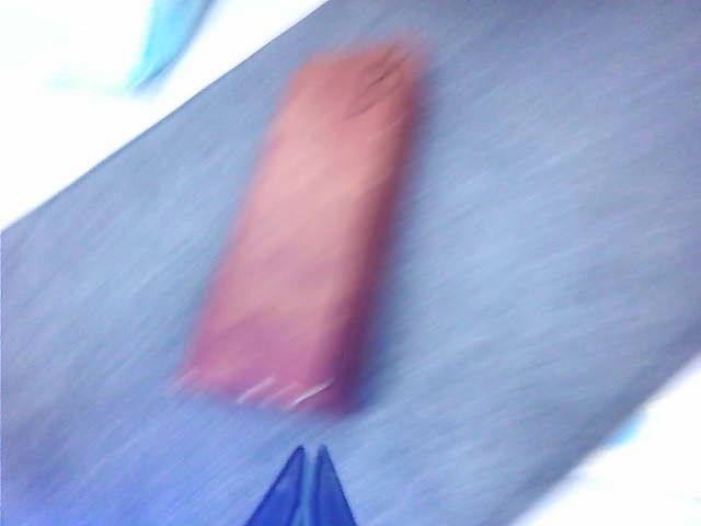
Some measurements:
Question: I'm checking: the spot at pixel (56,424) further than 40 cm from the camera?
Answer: nope

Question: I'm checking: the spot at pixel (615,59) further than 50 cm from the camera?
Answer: nope

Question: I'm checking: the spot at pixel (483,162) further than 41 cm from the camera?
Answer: nope

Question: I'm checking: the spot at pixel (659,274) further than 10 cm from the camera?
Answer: yep

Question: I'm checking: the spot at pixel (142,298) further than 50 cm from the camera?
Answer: nope

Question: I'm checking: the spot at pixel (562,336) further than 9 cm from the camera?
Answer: yep

